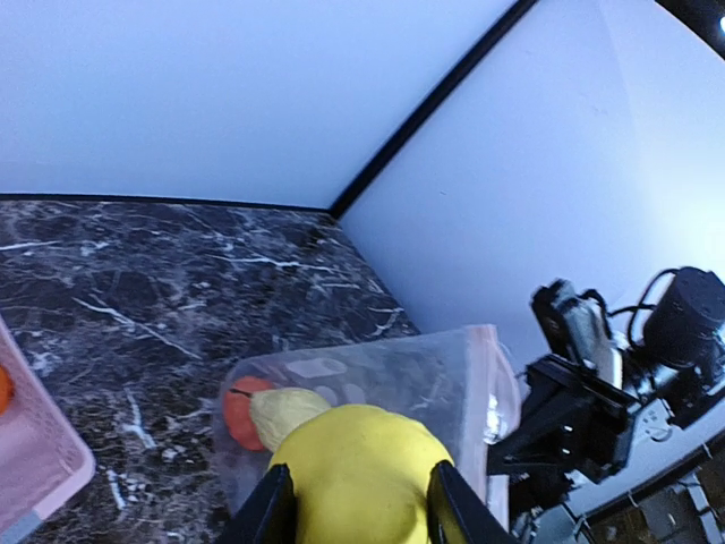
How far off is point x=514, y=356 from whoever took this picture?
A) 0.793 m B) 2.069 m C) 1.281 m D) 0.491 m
A
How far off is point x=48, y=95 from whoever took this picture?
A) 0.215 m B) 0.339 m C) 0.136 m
B
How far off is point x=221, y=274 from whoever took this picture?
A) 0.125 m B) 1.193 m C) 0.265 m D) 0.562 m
D
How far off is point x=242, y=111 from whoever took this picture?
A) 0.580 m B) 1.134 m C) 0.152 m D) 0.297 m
A
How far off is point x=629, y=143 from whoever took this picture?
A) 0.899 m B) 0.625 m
B
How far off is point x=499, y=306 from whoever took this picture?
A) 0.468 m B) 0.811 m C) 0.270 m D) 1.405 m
B
